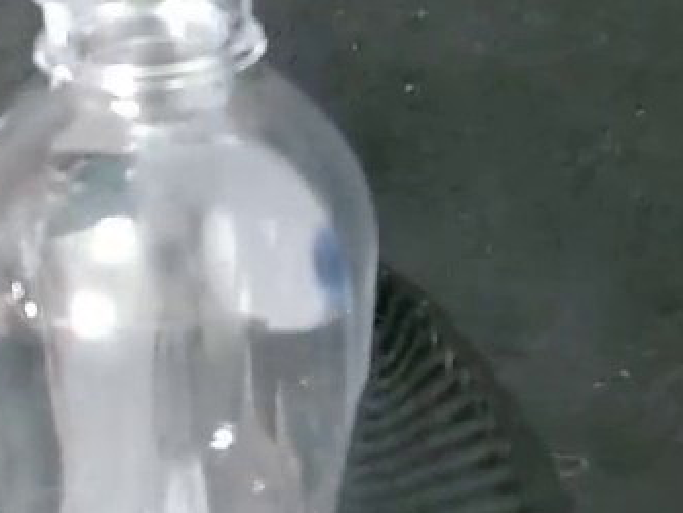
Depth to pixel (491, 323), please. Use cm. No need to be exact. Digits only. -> 16
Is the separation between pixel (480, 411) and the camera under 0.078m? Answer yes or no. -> No
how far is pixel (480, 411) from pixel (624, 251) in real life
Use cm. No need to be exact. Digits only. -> 7
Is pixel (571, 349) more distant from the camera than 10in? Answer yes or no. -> No
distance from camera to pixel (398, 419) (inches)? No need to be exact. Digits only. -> 4
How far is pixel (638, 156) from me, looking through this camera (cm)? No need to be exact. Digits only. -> 15
